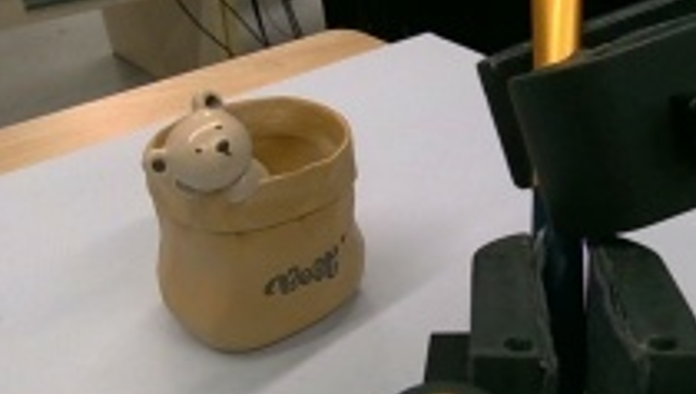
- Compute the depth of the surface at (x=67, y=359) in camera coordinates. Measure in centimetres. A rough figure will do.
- 31cm
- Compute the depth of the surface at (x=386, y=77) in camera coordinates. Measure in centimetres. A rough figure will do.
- 53cm
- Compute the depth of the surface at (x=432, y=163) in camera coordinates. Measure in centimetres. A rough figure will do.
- 42cm
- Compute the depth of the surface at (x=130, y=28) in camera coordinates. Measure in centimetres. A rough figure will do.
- 203cm
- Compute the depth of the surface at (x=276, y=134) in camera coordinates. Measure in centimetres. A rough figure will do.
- 33cm
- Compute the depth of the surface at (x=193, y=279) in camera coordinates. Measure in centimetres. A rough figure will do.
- 29cm
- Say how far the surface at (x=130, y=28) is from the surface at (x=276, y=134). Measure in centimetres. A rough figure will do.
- 182cm
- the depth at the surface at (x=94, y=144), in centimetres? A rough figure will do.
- 50cm
